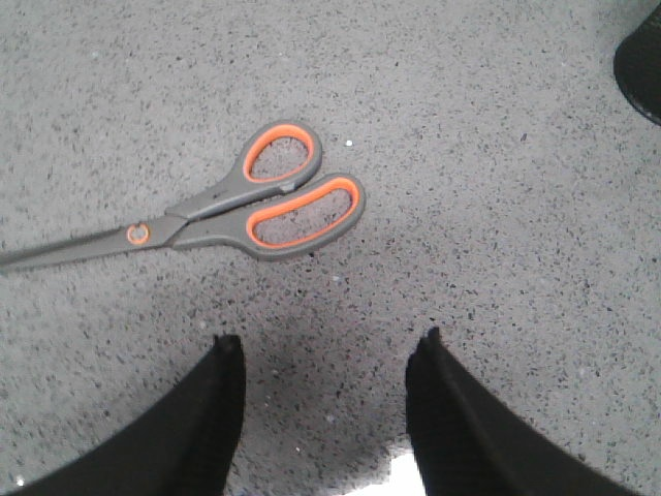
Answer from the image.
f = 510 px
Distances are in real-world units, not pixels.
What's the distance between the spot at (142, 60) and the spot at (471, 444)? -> Approximately 29.5 cm
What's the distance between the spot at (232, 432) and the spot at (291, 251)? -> Approximately 16.8 cm
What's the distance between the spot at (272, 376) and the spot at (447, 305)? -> Approximately 9.9 cm
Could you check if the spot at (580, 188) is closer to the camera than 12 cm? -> No
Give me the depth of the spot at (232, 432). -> Approximately 10.4 cm
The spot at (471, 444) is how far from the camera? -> Approximately 8.0 cm
